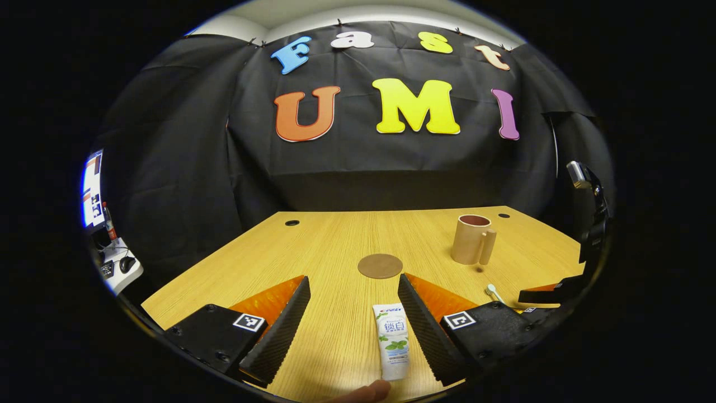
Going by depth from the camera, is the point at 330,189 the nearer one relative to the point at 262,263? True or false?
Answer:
false
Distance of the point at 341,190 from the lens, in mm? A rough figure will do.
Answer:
660
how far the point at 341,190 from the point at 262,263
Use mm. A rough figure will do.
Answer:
420
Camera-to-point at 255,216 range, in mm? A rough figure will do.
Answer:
661
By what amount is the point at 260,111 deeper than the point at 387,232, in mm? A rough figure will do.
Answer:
94
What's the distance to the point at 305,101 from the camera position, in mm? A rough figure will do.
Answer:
587
